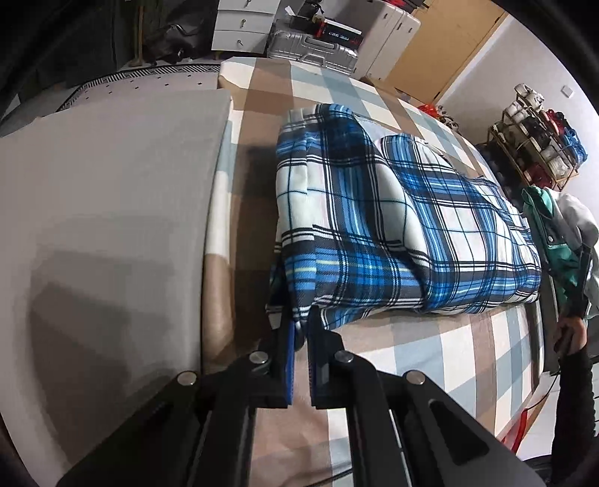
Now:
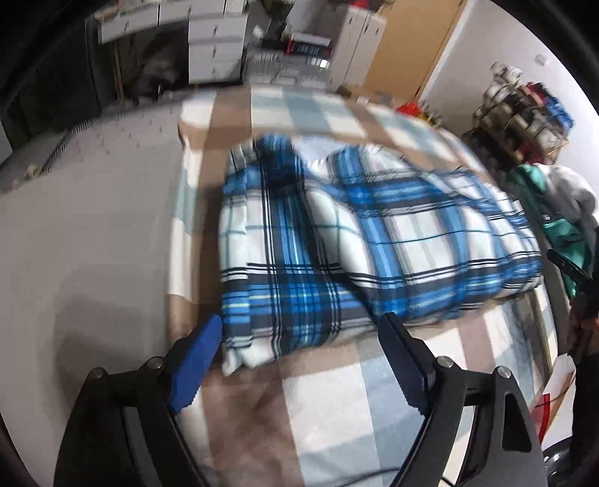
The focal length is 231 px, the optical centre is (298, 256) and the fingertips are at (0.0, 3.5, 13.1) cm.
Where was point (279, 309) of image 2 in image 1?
[346, 278]
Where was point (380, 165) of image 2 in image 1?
[428, 157]
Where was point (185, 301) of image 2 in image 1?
[225, 264]
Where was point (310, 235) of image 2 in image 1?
[370, 209]
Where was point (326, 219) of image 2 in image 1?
[394, 194]
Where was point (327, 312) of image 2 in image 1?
[389, 287]
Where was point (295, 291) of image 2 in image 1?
[362, 261]
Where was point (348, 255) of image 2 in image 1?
[413, 232]
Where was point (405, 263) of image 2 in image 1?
[451, 250]
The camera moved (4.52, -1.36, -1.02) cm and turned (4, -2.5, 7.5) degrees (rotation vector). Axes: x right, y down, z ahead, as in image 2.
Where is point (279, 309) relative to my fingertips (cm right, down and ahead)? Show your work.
Match in image 1: (346, 278)
Lens distortion: small
Without the rotation = (346, 278) rotated by (-4, 2.5, -7.5) degrees = (361, 287)
Parallax in x = 361 − 279 = 82 px
Pixels from centre = 361 − 298 = 63 px
Depth = (focal length × move right − pixels from centre × move ahead) / parallax = (231 × 4.52 − 63 × (-1.02)) / 82 = (1044.12 − (-64.26)) / 82 = 1108.38 / 82 = 13.5 cm
Right of the camera ≈ -1.2 cm
Down from the camera ≈ 3.2 cm
Offset = (right, down, depth) − fingertips = (-1.2, 3.2, 13.5) − (0.0, 3.5, 13.1) = (-1.2, -0.3, 0.4) cm
Would closing now pinch that exact spot? yes
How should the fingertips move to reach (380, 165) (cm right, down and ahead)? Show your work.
Match in image 1: (428, 157)
Lens distortion: too large to triangulate
Estimated depth ≈ 19.8 cm
Right of the camera ≈ 7.8 cm
Down from the camera ≈ -8.6 cm
Offset = (right, down, depth) − fingertips = (7.8, -8.6, 19.8) − (0.0, 3.5, 13.1) = (7.8, -12.1, 6.7) cm
Would closing now pinch that exact spot? no
